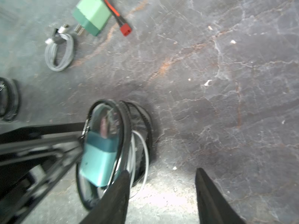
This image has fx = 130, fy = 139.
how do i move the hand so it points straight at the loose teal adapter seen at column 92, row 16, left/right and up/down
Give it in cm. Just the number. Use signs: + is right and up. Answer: (-10.3, +11.9)
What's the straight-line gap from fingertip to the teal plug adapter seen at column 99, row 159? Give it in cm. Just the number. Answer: 5.9
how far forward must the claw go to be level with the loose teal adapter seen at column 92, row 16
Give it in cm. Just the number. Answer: 15.8
